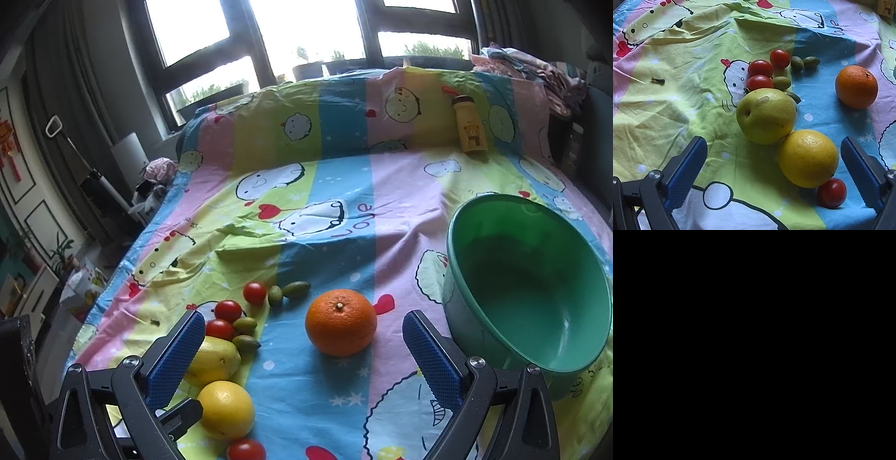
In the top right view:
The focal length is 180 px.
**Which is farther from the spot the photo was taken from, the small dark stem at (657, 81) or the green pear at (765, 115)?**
small dark stem

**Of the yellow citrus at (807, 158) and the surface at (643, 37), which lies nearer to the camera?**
yellow citrus at (807, 158)

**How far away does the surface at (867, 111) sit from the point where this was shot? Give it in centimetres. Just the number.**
21.6

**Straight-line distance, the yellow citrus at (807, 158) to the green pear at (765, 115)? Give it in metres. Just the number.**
0.049

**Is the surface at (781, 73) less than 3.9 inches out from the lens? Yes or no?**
No

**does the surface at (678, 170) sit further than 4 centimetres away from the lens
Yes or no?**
Yes

